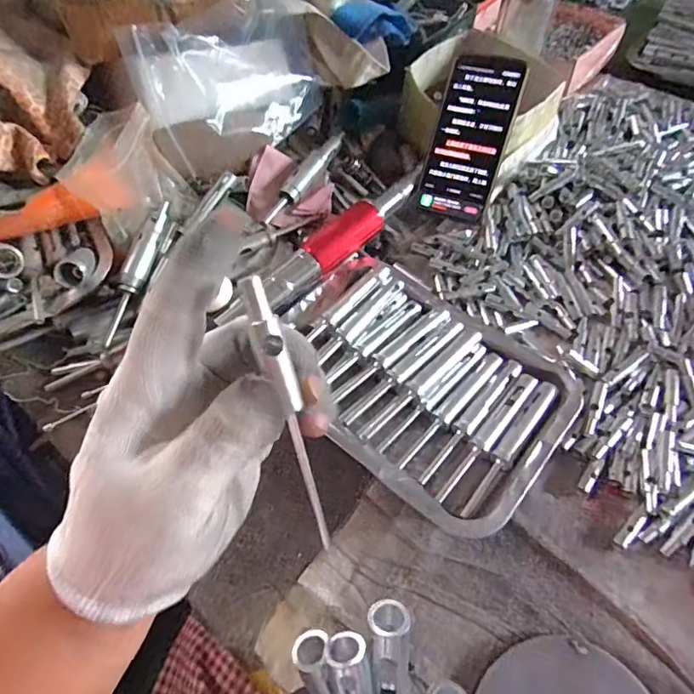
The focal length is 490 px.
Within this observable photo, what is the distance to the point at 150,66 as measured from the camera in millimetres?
444

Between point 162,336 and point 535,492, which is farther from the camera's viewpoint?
point 535,492

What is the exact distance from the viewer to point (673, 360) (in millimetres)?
440

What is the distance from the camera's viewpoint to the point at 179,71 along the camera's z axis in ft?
1.500

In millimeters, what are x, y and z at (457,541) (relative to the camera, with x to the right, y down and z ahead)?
(86, 152, 384)

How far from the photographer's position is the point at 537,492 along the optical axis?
40.6 cm

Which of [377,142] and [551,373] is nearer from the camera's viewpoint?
[551,373]

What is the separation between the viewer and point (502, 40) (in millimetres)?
617

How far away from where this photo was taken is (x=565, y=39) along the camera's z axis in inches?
28.48

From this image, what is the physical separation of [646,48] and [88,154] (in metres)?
0.753

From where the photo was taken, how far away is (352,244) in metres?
0.497

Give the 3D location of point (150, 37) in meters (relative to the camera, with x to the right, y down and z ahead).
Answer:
(-0.174, -0.273, 0.434)

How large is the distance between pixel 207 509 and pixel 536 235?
46.6 cm

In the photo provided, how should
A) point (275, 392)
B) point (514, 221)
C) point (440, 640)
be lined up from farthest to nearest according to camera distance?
point (514, 221), point (440, 640), point (275, 392)

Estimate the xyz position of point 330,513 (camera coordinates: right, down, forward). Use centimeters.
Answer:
(-1.4, 13.6, 40.0)

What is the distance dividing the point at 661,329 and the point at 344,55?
1.403 feet

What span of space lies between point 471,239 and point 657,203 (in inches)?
7.77

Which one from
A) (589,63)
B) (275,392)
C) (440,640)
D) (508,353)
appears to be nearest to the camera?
(275,392)

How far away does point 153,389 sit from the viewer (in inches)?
7.01

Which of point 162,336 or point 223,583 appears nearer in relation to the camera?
point 162,336

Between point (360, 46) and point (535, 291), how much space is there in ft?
1.051

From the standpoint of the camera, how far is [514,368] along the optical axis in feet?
1.471

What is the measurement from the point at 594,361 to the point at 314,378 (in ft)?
1.208
